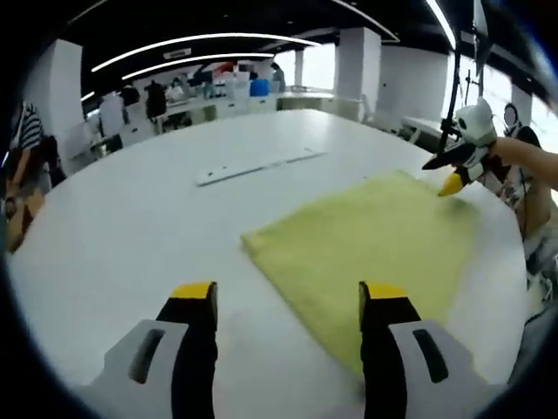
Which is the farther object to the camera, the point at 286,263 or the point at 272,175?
the point at 272,175

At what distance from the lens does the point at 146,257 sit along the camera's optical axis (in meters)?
0.167

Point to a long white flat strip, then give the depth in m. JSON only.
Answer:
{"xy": [261, 164], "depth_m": 0.354}

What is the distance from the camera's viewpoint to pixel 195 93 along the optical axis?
13.768 ft

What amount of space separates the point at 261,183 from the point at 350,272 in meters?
0.197

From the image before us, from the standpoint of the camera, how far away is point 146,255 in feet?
0.554

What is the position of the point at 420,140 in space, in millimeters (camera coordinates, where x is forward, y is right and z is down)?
(1586, 1504, -737)

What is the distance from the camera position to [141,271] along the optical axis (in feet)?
0.493

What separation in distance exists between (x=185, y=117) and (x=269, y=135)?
170.08 inches

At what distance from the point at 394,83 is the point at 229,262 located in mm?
4733

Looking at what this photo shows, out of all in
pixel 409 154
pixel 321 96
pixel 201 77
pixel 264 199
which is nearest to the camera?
pixel 264 199

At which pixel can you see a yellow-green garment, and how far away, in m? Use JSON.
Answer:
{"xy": [375, 240], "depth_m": 0.196}

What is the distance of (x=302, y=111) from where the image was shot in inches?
35.92

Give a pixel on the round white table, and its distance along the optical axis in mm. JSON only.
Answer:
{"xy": [131, 236], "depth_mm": 189}

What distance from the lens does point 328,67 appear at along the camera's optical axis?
12.811 ft

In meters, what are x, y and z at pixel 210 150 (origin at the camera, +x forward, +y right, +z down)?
(0.425, -0.193, -0.141)

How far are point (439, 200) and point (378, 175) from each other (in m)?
0.142

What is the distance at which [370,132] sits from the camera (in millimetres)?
634

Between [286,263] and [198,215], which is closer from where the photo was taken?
[286,263]

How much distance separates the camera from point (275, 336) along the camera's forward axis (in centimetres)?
12.2
